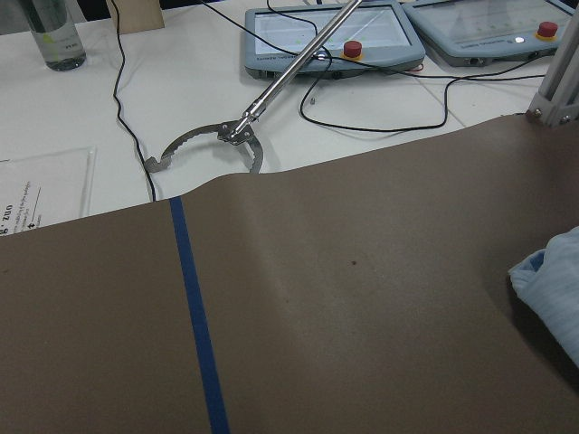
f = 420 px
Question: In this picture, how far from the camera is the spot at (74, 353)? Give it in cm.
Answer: About 27.5 centimetres

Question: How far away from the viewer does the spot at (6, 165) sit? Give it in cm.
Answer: About 56.2 centimetres

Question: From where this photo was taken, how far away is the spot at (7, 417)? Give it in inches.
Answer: About 9.8 inches

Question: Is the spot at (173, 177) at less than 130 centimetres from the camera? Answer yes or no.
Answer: Yes

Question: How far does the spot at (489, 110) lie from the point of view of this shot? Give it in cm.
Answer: About 62.4 centimetres

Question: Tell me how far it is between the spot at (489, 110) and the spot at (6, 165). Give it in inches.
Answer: About 27.0 inches

